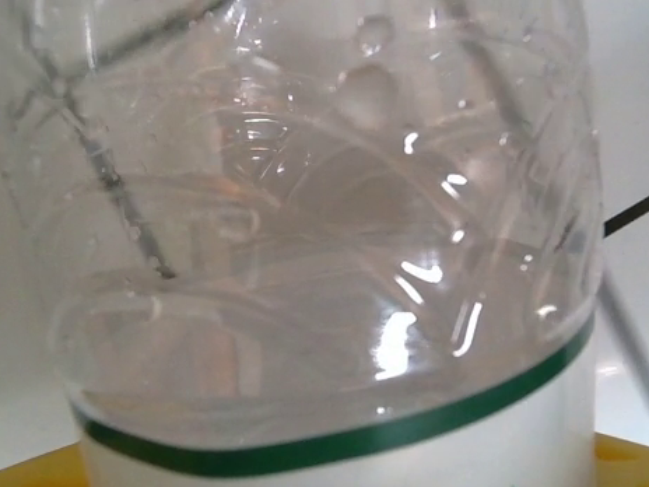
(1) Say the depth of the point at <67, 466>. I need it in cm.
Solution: 7.6 cm
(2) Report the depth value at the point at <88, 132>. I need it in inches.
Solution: 5.2 in
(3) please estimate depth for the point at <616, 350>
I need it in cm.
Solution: 14.8 cm
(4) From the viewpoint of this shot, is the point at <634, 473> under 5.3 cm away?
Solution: No
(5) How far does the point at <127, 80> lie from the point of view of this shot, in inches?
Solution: 5.3 in
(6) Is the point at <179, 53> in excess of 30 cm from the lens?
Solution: No
